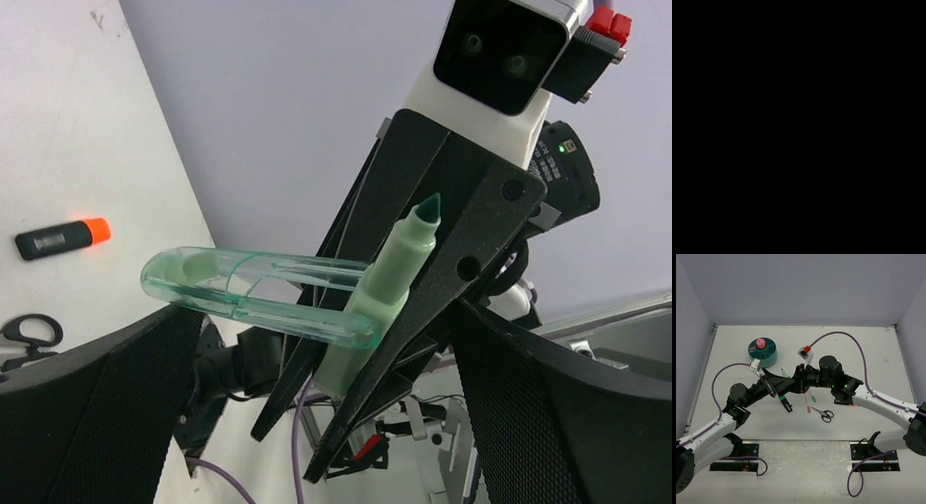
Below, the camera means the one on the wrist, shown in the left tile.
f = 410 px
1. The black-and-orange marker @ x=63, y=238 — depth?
377 mm.
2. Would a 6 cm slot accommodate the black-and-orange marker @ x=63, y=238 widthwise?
Yes.
